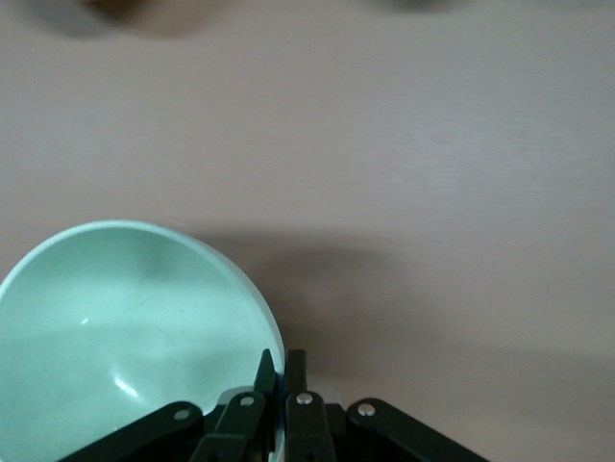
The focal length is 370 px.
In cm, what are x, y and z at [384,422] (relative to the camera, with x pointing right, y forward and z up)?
(2.1, 10.4, -5.3)

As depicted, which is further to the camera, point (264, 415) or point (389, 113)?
point (389, 113)

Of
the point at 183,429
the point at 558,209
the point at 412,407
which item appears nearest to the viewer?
the point at 183,429

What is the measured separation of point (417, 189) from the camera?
0.747 ft

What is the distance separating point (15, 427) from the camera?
0.166m

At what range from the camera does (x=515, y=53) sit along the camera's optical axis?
0.214 metres

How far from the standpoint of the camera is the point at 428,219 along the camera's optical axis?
0.748 feet

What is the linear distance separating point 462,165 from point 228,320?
161 millimetres

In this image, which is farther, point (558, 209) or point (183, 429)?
point (558, 209)

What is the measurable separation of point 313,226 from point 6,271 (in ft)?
0.774

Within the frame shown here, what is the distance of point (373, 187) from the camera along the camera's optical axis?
231 millimetres

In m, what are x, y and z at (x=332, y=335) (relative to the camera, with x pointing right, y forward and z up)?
(0.015, 0.242, -0.067)

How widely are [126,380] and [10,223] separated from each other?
0.567 ft

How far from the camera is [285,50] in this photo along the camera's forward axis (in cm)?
23.3

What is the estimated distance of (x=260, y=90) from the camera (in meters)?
0.237

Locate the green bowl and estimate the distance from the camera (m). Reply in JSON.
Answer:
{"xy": [125, 327], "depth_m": 0.187}

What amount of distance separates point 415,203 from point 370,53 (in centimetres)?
9.6

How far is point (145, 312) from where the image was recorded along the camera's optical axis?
18.6cm
